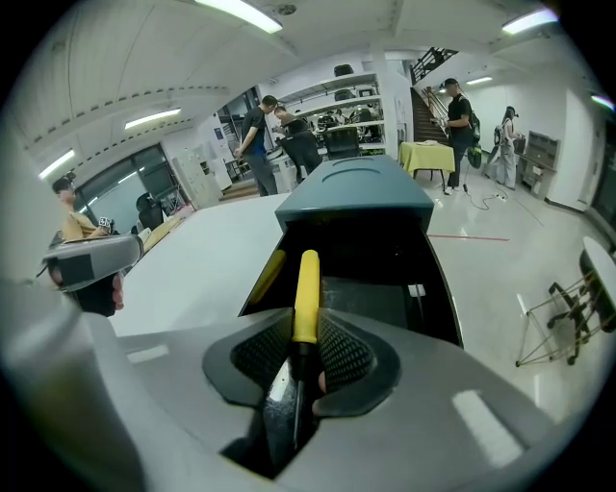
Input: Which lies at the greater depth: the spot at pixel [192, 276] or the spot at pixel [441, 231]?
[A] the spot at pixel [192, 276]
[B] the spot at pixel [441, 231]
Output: [B] the spot at pixel [441, 231]
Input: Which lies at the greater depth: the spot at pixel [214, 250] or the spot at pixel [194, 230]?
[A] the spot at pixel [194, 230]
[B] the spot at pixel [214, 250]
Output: [A] the spot at pixel [194, 230]
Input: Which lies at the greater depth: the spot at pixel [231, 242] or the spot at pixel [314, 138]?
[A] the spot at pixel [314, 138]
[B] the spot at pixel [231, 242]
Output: [A] the spot at pixel [314, 138]
